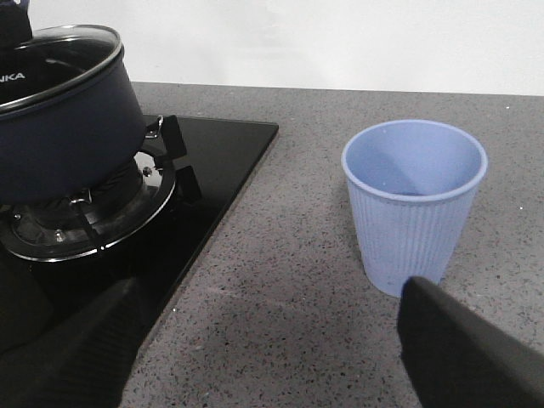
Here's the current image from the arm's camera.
Quick one: the ribbed light blue cup wider than 4.6 centimetres?
=> yes
which direction does the ribbed light blue cup need to be dragged to reach the pot @ (x=72, y=123), right or left?
=> left
